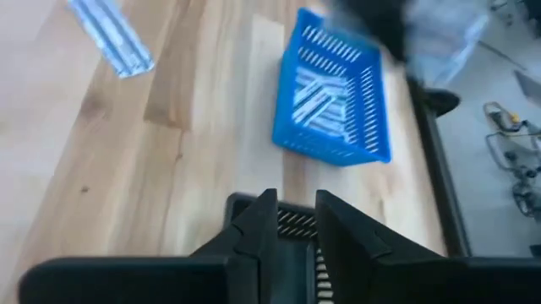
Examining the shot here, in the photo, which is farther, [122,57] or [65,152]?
[122,57]

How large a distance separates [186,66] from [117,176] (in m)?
0.123

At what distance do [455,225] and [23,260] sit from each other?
16.13 inches

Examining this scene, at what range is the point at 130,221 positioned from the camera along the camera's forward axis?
0.193m

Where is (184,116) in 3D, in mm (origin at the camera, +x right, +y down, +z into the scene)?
(-76, -31, 243)

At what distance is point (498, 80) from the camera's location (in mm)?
3264

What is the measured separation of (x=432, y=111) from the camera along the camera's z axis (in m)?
0.411

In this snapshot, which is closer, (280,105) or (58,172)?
(58,172)

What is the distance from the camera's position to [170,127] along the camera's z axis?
0.234 metres

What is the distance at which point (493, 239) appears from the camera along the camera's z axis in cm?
200.7

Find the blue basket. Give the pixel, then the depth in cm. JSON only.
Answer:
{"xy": [333, 93], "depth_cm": 33.6}

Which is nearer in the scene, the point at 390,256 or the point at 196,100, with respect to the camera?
the point at 390,256

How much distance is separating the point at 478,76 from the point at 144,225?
3.846 m

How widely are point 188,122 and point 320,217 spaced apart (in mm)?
181

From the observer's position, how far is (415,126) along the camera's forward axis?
405 millimetres

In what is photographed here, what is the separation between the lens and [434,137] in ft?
1.267

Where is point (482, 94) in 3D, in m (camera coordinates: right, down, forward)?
(2.267, -0.625, 2.919)

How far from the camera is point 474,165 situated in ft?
7.515
